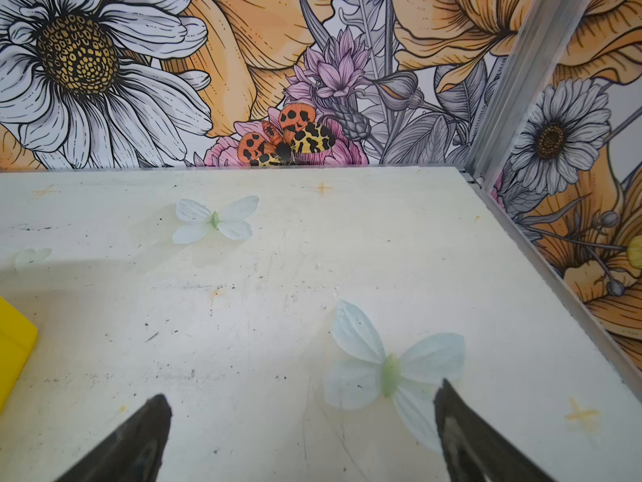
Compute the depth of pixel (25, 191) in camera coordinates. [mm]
344 mm or so.
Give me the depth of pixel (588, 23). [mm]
316 mm from the camera.
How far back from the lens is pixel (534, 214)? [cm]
Roughly 38.1 cm from the viewpoint.
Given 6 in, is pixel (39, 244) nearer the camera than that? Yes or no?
no
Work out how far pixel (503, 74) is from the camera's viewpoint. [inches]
15.3 in or so.
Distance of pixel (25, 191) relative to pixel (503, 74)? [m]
It's about 0.667 m.
